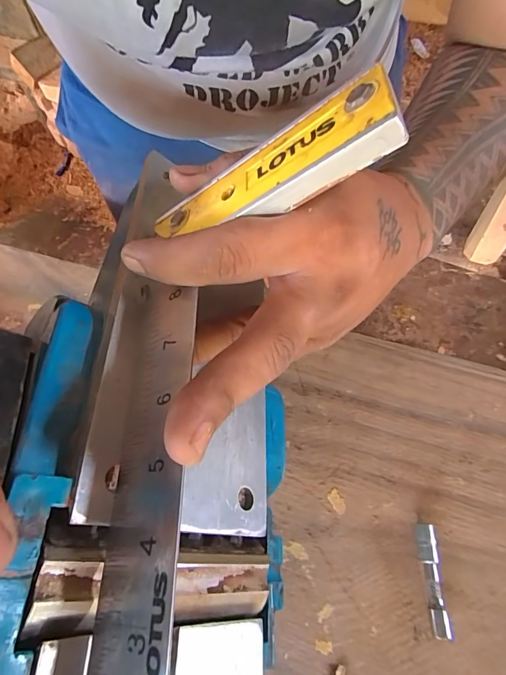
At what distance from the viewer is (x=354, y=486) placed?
0.278 meters

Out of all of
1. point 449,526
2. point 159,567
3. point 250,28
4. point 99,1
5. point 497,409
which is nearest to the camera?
point 159,567

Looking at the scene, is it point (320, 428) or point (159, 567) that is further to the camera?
point (320, 428)

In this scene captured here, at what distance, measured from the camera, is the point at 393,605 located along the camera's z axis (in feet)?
0.799

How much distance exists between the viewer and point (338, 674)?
0.229 m

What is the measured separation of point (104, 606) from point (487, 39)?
389 mm

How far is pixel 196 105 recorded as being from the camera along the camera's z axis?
1.051 feet

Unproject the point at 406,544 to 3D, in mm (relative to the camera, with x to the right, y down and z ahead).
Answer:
(103, 139, 258)

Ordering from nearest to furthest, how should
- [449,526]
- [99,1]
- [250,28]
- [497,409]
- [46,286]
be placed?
[99,1] < [250,28] < [449,526] < [497,409] < [46,286]

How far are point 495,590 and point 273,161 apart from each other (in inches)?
11.25

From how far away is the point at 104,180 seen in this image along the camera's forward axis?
1.546 feet

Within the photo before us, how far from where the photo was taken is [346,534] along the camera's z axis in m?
0.264

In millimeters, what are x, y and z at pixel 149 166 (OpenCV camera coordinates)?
(-61, -101, 228)

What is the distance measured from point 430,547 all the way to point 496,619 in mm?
52

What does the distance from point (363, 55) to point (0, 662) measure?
0.436m

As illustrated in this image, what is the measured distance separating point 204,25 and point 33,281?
0.279m

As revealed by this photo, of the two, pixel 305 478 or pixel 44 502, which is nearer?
pixel 44 502

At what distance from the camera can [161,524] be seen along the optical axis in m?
0.126

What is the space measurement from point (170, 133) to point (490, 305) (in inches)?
41.11

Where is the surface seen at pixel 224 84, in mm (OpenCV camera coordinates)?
(-23, -204, 309)

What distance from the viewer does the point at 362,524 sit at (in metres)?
0.267

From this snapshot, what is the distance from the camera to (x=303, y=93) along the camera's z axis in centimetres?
33.3

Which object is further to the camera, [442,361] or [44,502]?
[442,361]
